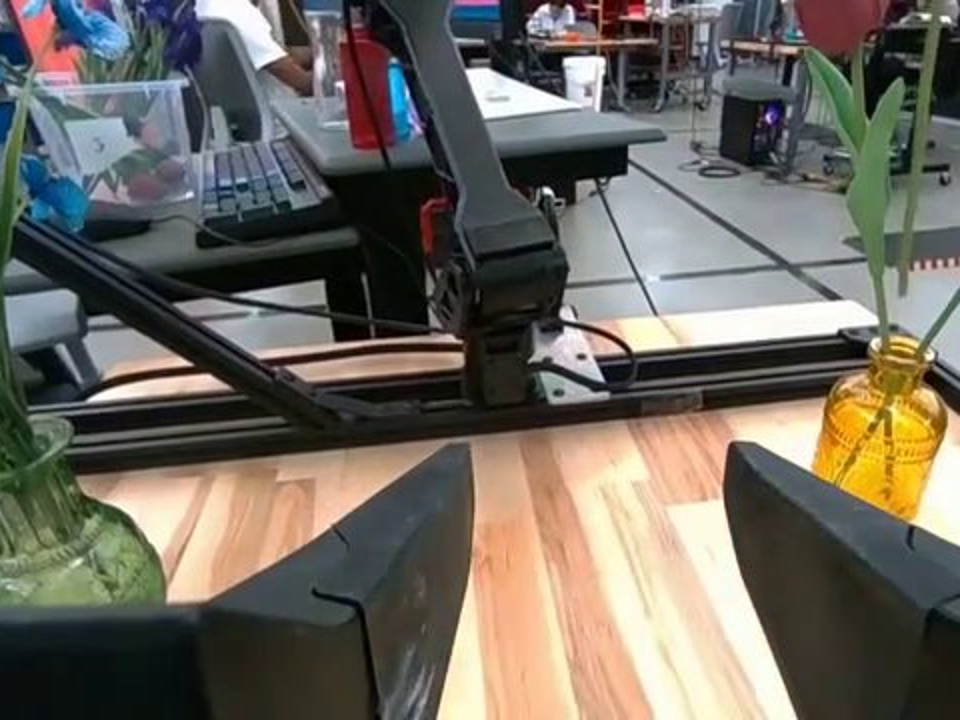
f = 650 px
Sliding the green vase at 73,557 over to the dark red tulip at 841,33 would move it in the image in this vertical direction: up.
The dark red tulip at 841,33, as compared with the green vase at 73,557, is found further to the right in the image.
